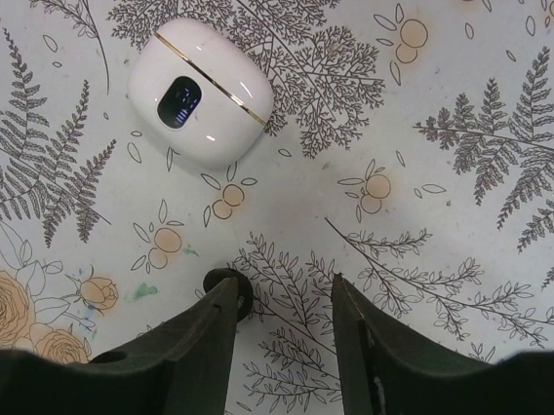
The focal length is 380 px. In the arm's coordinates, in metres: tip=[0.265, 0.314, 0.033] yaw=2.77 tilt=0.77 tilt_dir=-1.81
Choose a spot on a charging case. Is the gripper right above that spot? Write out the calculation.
Charging case: at (202, 94)
Spot straight below the gripper: (290, 277)
Error right in the picture ≈ -0.028 m
Error up in the picture ≈ 0.072 m
Picture right, in the arm's axes = (cos(yaw), sin(yaw)) = (cos(2.77), sin(2.77)) = (-0.932, 0.363)
Picture up, in the arm's axes = (-sin(yaw), cos(yaw)) = (-0.363, -0.932)
Move = error right * picture right + error up * picture up = -0.028 * (-0.932, 0.363) + 0.072 * (-0.363, -0.932) = (0.000, -0.077) m
Target = tip + move = (0.265, 0.314) + (0.000, -0.077) = (0.265, 0.237) m
Distance to move = sqrt(0.000^2 + (-0.077)^2) = 0.077 m
Lined up (within 0.02 m)? 0.077 >= 0.02, so no
